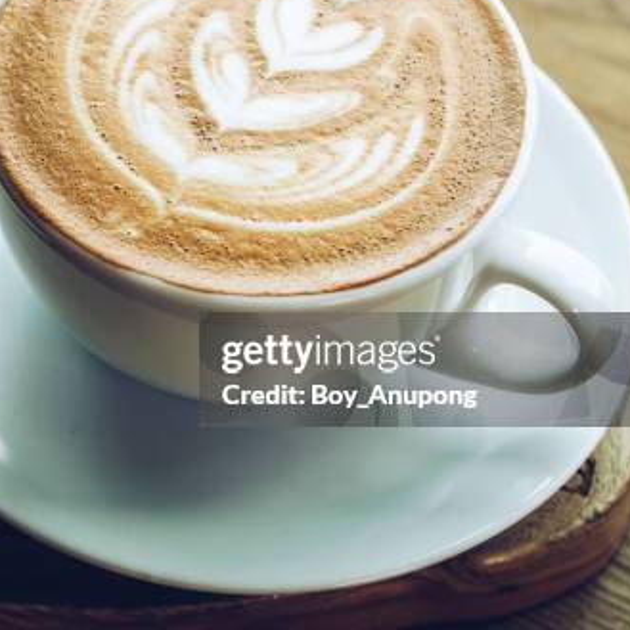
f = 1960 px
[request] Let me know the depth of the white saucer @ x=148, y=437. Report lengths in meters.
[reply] 0.390 meters
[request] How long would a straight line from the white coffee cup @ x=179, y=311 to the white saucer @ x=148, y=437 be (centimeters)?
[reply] 3.9 centimeters
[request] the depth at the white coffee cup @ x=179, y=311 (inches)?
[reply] 14.2 inches
